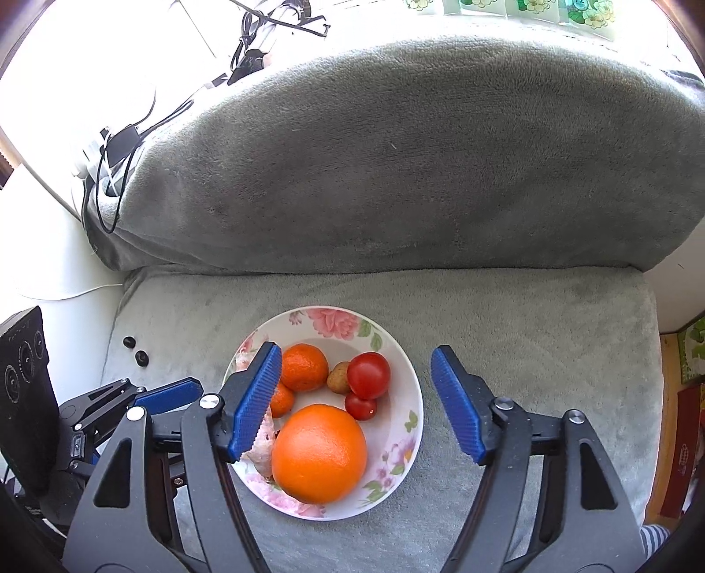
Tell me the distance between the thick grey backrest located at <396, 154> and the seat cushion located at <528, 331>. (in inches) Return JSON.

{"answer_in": 6.6}

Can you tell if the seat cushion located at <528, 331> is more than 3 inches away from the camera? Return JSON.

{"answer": true}

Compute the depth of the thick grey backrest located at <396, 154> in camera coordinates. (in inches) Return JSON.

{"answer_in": 5.4}

